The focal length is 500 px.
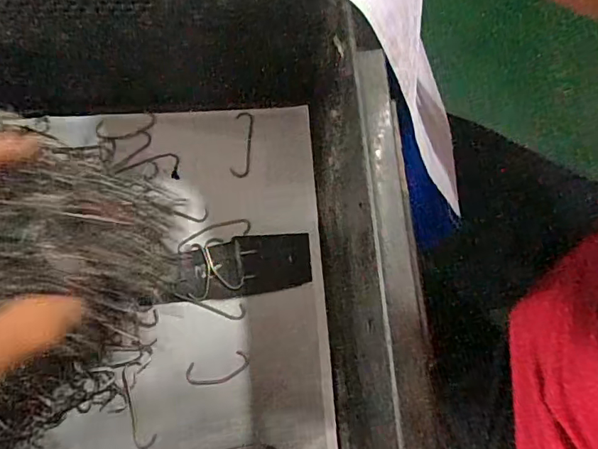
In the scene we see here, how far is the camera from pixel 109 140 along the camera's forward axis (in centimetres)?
29.7

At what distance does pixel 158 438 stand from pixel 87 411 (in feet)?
0.13

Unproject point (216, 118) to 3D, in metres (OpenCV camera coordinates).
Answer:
(-0.051, -0.065, 0.304)

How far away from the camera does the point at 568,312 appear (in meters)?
0.39

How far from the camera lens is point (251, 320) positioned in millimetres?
276

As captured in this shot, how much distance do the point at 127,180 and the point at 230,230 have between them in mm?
69

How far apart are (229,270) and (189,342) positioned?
4.4 cm

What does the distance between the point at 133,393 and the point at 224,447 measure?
0.05 metres

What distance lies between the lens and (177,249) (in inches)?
11.33

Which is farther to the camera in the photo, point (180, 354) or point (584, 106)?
point (584, 106)

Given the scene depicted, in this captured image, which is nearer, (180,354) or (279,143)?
(180,354)

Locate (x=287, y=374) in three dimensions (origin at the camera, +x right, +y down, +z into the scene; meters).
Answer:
(-0.006, 0.078, 0.267)

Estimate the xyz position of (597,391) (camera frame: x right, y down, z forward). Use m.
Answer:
(0.210, 0.117, 0.372)

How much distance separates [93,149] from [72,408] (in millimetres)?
144

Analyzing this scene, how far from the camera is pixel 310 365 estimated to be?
0.877 feet

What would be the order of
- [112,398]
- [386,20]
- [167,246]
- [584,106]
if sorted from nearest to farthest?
[386,20]
[112,398]
[167,246]
[584,106]

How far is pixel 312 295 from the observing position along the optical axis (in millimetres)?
277

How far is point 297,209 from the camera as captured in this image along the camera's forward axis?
0.29 metres

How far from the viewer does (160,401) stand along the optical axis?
0.858ft

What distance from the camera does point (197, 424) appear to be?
0.26 metres

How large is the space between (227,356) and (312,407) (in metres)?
0.05

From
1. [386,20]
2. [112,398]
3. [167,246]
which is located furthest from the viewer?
[167,246]

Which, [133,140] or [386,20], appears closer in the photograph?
[386,20]
